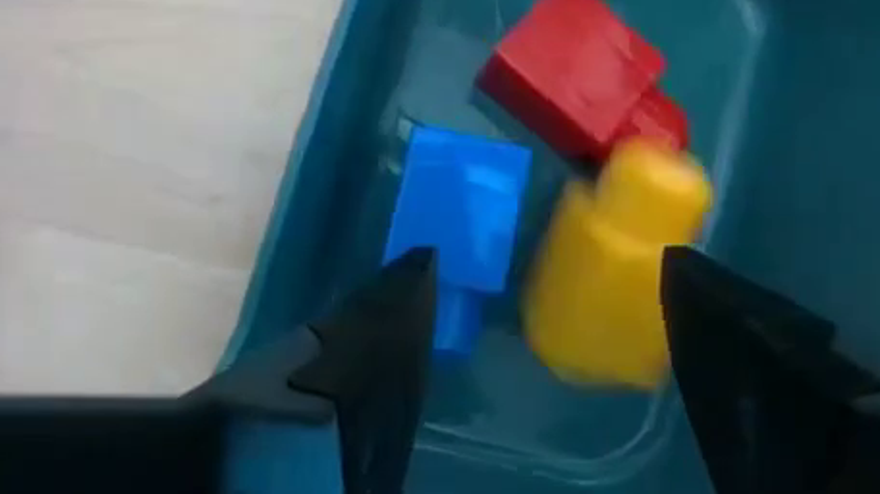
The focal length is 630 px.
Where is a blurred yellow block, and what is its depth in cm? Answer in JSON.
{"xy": [612, 265], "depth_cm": 15.2}
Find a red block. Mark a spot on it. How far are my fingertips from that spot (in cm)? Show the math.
Where the fingertips would meet: pixel (550, 267), depth ≈ 10.9 cm
Red block: pixel (572, 62), depth ≈ 16.4 cm
Forward = object depth - fingertip depth = 16.4 - 10.9 = 5.5 cm
Right of the fingertips ≈ 1.1 cm
Down from the fingertips ≈ -4.4 cm
Straight-line distance = sqrt(forward^2 + right^2 + down^2) = sqrt(5.5^2 + 1.1^2 + (-4.4)^2) = 7.1 cm
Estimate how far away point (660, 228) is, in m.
0.153
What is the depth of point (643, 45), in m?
0.168
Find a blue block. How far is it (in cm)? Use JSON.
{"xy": [458, 205], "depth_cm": 15.4}
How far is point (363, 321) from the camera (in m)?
0.075
